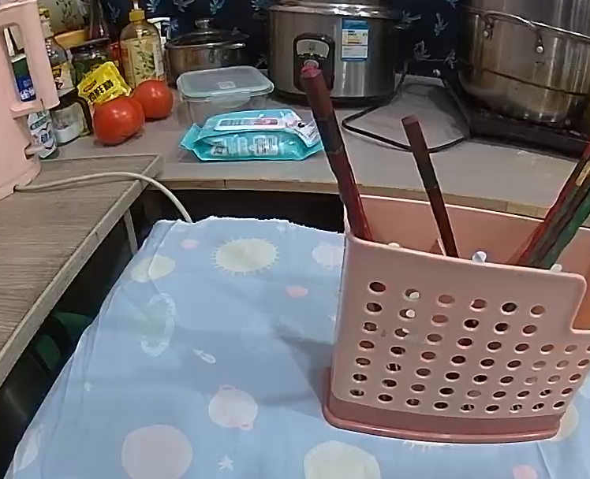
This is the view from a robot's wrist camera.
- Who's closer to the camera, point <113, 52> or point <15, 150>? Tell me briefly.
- Measured from the camera, the closer of point <113, 52> and point <15, 150> is point <15, 150>.
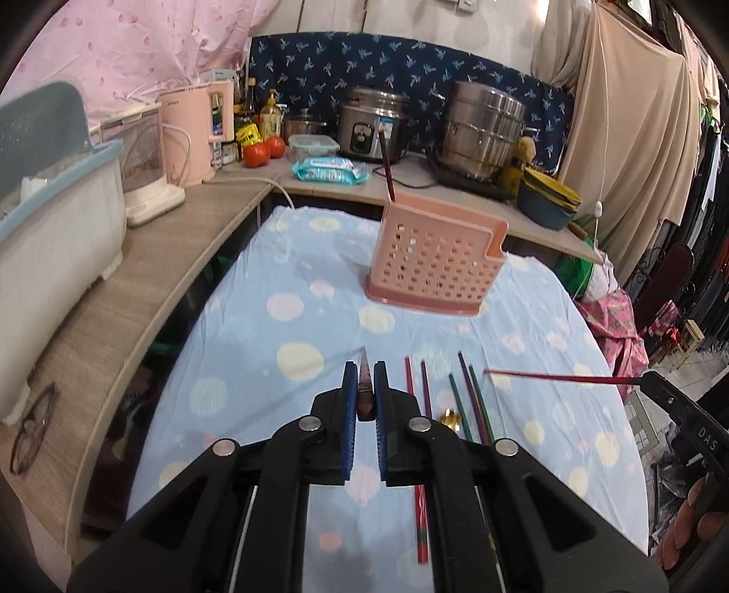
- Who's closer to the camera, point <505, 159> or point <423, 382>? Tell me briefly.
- Measured from the camera, the closer of point <505, 159> and point <423, 382> is point <423, 382>.
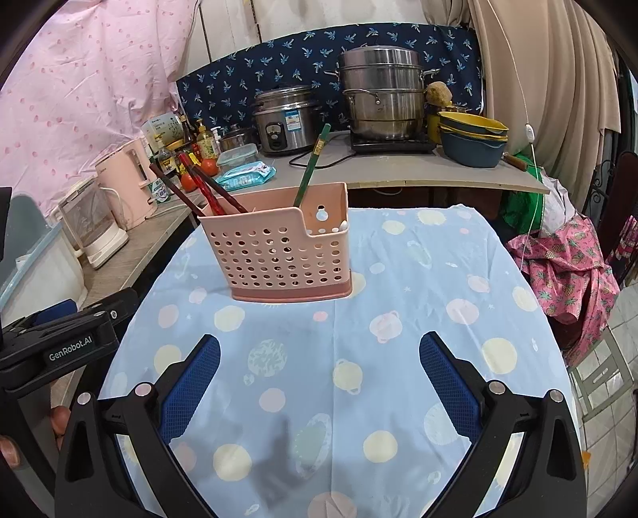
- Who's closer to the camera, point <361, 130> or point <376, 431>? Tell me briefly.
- Measured from the camera, the closer of point <361, 130> and point <376, 431> is point <376, 431>.
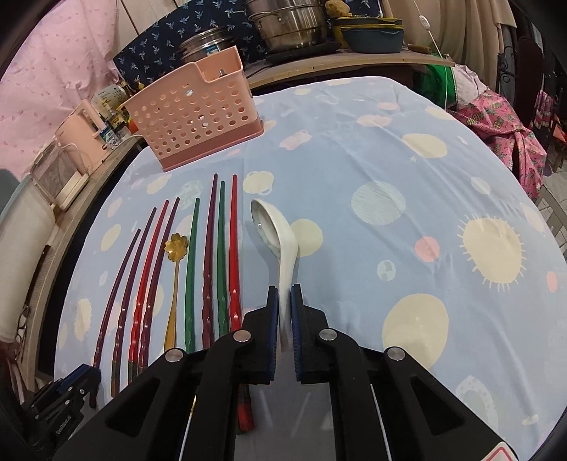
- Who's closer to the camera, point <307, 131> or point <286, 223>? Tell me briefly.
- Measured from the camera, the closer of point <307, 131> and point <286, 223> is point <286, 223>.
